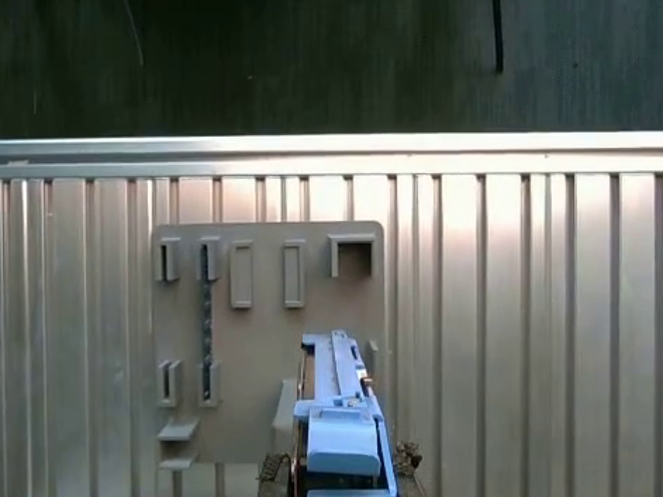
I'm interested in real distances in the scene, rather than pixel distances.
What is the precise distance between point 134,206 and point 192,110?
841 millimetres

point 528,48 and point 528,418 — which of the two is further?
point 528,48

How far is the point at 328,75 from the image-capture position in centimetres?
127.0

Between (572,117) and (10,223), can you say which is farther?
(572,117)

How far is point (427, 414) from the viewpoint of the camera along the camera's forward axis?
50.8 centimetres

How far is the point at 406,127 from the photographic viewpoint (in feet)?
4.18

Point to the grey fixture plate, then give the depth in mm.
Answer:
[268,323], 492 mm

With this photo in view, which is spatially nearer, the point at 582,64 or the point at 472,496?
the point at 472,496

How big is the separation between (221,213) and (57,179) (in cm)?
15.4

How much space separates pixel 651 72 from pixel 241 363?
1.23m

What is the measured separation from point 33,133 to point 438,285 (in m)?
1.16

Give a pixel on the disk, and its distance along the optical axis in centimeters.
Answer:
[337,462], 13.3 centimeters

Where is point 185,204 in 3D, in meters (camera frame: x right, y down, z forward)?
(-0.132, -0.039, 0.496)

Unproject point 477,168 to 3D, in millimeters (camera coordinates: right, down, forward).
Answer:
(130, -71, 501)

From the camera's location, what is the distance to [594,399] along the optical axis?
51.0cm

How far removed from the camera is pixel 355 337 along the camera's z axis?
0.49 meters

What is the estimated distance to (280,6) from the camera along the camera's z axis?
1.27 m

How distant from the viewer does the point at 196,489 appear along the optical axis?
0.51m

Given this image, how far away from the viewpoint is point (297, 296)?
48.6 centimetres
